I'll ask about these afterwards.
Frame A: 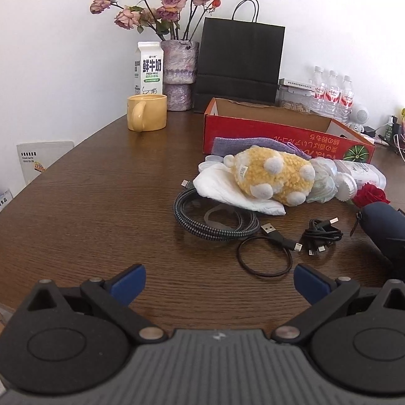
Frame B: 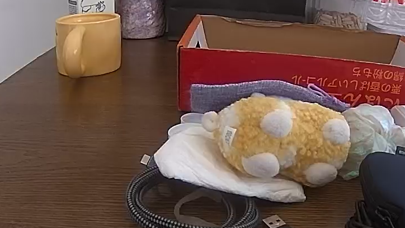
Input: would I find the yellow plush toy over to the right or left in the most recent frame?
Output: Right.
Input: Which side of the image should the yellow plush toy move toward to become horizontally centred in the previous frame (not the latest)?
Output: Left.
